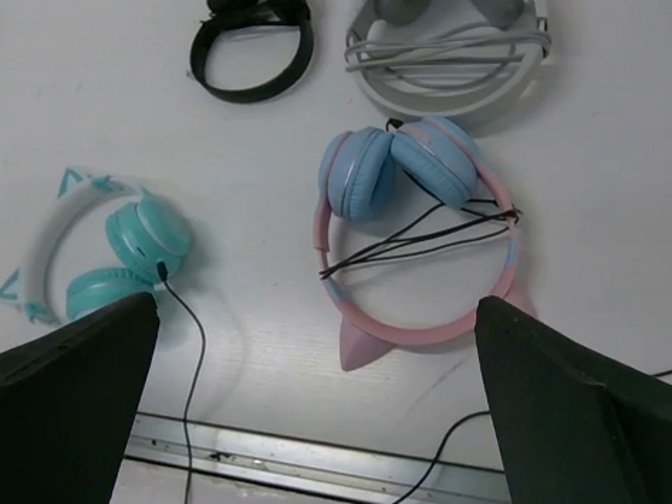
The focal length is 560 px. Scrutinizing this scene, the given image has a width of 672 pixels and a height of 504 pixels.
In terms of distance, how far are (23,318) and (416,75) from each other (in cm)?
50.4

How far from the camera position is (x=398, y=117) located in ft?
1.73

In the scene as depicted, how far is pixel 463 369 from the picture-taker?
471mm

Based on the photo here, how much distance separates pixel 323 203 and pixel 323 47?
22.0 centimetres

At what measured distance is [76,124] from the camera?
694 millimetres

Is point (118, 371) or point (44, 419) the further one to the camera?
point (118, 371)

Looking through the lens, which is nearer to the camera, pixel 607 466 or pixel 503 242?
pixel 607 466

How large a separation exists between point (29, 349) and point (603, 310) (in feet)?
1.47

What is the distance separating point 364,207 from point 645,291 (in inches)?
9.44

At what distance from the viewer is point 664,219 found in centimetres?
46.3

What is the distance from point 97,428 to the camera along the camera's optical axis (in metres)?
0.12

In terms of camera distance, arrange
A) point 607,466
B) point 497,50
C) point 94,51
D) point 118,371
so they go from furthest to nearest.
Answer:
point 94,51, point 497,50, point 118,371, point 607,466

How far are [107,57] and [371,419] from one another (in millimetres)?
568

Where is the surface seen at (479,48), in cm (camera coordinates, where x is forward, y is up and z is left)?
(54.9, 20.3, -14.3)

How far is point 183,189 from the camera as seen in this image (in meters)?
0.61

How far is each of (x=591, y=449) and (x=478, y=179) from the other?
0.41 meters

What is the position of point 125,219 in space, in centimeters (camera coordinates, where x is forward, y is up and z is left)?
(52.9, 3.1, 20.0)

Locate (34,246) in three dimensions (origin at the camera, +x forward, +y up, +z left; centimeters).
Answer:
(63.6, 0.7, 34.6)

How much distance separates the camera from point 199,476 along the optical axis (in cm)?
50.1

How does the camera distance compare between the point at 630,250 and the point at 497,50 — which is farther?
the point at 497,50

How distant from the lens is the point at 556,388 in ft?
0.31

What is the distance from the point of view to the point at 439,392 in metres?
0.47

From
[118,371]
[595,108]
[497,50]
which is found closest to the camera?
[118,371]
